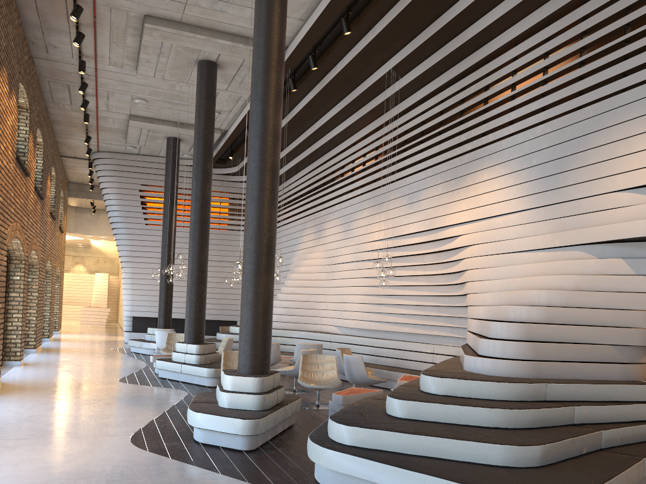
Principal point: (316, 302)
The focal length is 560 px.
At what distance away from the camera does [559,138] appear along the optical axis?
6679mm

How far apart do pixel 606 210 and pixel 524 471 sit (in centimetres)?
346

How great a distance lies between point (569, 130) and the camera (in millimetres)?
6545

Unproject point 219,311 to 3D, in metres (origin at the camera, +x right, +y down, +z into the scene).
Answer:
(-3.26, 0.30, 18.62)

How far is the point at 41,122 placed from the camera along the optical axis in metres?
13.1

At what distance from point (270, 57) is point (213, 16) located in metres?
3.57

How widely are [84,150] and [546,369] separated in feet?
54.3

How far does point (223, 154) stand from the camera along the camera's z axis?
56.3 feet

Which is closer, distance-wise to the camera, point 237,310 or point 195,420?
point 195,420

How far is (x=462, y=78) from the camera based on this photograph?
881 centimetres

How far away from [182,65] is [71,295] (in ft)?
89.6

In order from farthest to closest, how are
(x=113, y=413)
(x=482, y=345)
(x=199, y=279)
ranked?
(x=199, y=279), (x=113, y=413), (x=482, y=345)

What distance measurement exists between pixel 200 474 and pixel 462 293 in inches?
213

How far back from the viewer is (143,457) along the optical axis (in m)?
5.27

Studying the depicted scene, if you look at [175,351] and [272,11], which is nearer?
[272,11]

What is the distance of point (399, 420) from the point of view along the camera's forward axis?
4.84m

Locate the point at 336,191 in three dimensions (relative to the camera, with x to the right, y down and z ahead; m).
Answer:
(0.47, -2.62, 13.13)

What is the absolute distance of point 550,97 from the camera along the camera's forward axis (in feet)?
22.5

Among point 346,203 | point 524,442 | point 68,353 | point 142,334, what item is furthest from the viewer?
point 142,334

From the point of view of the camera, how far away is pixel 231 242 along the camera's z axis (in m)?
18.6

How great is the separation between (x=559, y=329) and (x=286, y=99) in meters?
8.55

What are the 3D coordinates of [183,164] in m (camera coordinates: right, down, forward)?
(-4.36, -4.49, 18.19)

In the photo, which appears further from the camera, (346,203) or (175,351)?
(346,203)
